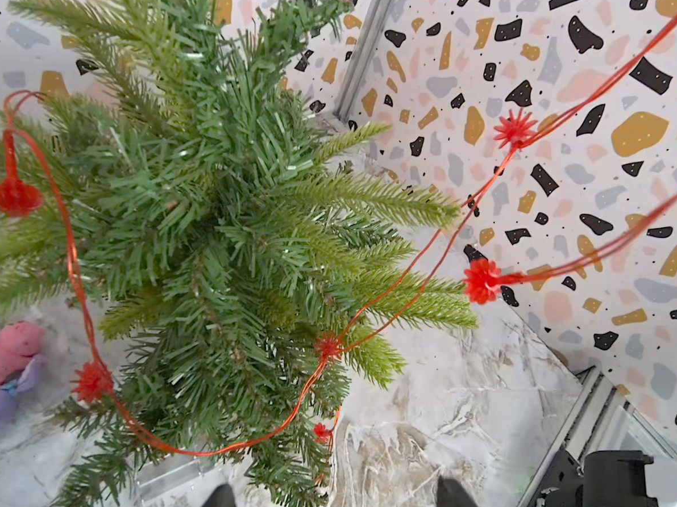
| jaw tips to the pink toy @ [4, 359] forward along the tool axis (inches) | 9.1 |
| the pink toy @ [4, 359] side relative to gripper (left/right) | left |
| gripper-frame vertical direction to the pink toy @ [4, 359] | down |
